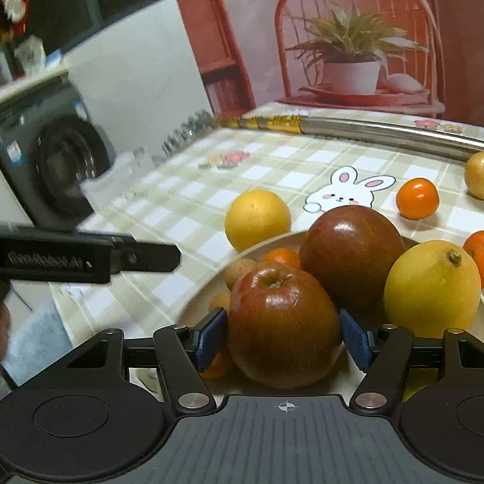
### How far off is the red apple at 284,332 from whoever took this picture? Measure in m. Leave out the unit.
0.113

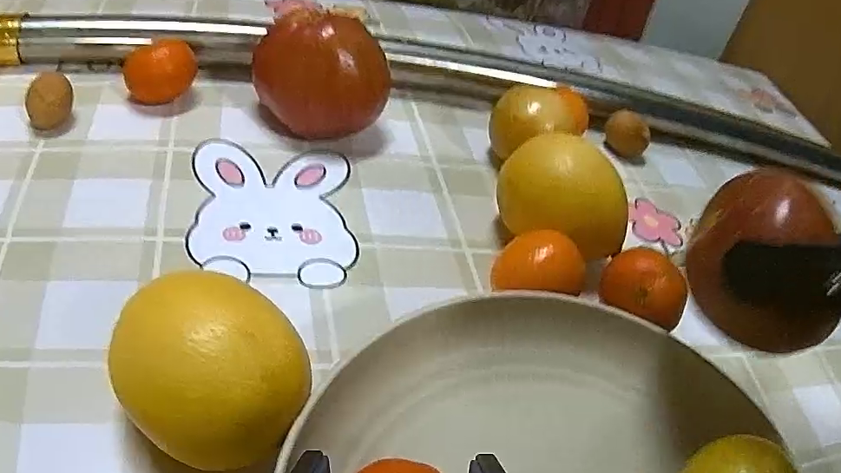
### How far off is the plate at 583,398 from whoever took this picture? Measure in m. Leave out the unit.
0.227

